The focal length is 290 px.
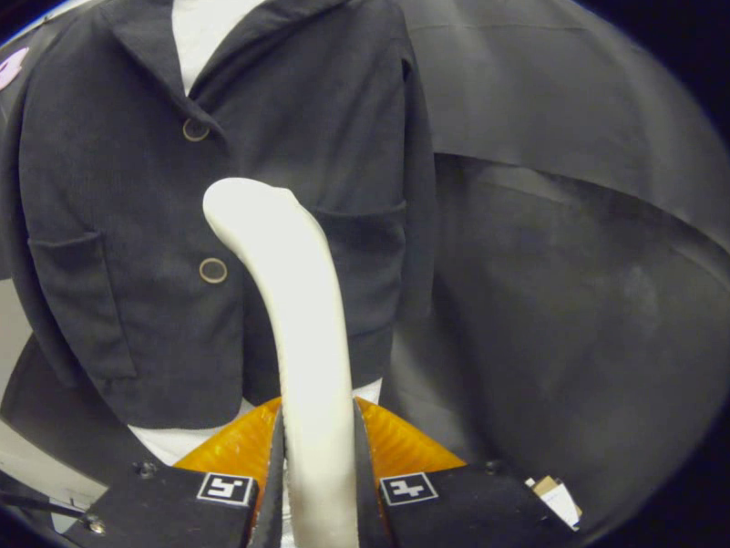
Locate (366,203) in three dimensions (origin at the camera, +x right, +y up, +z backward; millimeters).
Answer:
(3, 72, -258)

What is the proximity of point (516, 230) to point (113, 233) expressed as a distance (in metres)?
0.540

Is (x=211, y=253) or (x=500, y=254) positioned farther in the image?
(x=500, y=254)

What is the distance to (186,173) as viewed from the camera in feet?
0.552

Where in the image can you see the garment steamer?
(294, 315)

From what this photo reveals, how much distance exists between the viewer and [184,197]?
17.4cm

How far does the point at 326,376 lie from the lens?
0.367 feet

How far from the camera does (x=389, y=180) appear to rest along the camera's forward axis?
26.5 centimetres

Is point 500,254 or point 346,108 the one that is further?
point 500,254

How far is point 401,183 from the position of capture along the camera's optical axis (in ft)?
0.905

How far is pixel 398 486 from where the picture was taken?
6.2 cm

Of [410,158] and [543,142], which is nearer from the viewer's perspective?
[410,158]

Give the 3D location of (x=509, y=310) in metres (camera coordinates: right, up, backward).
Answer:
(0.275, -0.074, -0.500)

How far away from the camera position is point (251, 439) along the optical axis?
0.089 metres

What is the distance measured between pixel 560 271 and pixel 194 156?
50.5 cm

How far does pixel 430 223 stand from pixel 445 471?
31.5 cm

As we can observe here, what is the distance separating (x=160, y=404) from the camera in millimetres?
205

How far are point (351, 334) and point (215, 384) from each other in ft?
0.473
